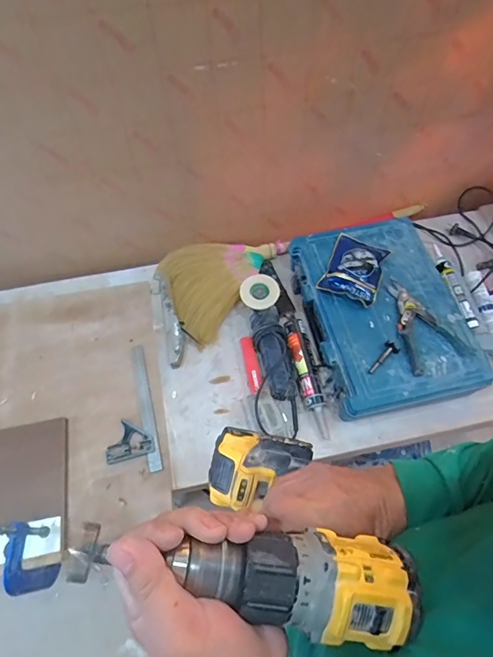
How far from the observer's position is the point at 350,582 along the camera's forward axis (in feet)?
0.870

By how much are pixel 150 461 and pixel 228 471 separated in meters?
0.492

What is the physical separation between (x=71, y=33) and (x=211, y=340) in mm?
680

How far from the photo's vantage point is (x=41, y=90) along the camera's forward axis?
0.784 m

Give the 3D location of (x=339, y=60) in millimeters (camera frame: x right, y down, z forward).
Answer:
(191, -549, 827)

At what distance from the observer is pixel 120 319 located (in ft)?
3.447

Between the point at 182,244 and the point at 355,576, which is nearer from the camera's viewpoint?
the point at 355,576

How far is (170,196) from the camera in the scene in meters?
1.027

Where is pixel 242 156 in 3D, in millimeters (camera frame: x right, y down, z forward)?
(-11, -428, 1001)

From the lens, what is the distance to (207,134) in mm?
933

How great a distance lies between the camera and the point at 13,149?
898 mm

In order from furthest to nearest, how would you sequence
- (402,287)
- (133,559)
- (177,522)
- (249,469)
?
(402,287) → (249,469) → (177,522) → (133,559)

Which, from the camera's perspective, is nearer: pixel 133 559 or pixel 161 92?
pixel 133 559

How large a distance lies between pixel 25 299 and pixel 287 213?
2.516 feet

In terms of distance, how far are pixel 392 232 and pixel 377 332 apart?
12.74 inches

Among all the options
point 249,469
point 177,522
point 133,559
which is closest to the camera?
point 133,559

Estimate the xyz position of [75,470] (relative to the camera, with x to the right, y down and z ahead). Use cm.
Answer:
(-37.2, 30.9, 87.7)

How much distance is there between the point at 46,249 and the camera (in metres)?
1.120

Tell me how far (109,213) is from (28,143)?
0.233 metres

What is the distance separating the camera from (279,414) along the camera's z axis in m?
0.922

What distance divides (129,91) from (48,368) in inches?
25.58

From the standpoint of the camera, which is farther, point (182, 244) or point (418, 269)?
point (182, 244)

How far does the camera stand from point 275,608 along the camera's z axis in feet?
0.848
